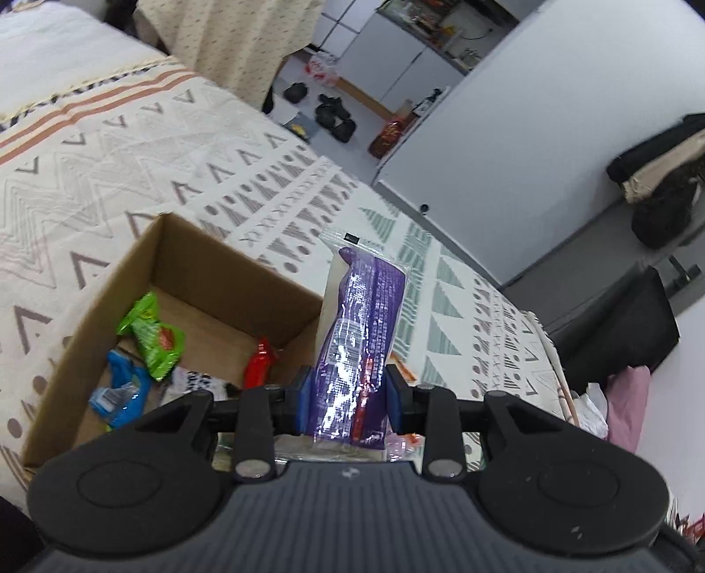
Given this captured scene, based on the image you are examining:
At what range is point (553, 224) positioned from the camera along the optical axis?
4.647 ft

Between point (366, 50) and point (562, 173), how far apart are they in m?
1.799

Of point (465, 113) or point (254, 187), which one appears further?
point (465, 113)

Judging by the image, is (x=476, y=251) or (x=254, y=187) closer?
(x=254, y=187)

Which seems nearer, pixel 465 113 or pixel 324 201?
pixel 324 201

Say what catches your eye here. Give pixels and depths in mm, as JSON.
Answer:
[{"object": "cloth-covered bed", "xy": [110, 146], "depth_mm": 322}, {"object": "dark chair", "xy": [617, 322], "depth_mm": 603}, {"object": "green packet", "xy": [152, 335], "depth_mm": 214}, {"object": "long purple snack packet", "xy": [359, 340], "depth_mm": 143}, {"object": "open cardboard box", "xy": [132, 269], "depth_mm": 195}]

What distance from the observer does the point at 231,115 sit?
0.510m

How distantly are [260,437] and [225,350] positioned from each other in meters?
0.223

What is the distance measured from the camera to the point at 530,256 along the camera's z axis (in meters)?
1.578

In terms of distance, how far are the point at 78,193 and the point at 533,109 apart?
5.174 ft

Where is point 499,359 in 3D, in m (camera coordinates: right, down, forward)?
(0.274, 0.120, 0.547)

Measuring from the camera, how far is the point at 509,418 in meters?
0.077

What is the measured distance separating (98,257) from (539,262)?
185.0cm

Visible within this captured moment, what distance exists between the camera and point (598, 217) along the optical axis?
128.3 centimetres

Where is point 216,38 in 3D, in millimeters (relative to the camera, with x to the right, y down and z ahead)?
(-321, -612, 561)

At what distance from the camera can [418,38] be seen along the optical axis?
1.883 m

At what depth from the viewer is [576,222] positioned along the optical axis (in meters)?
1.358

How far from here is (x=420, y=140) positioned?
142.1 cm
